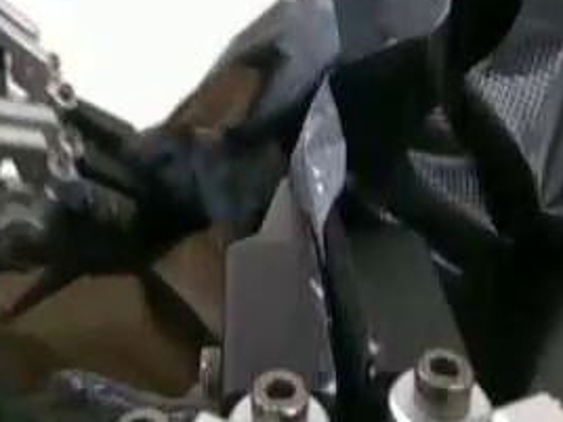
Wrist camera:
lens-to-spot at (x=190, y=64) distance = 0.41 metres
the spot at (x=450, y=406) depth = 0.09 metres
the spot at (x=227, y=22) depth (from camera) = 0.39 metres
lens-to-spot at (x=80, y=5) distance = 0.44 metres
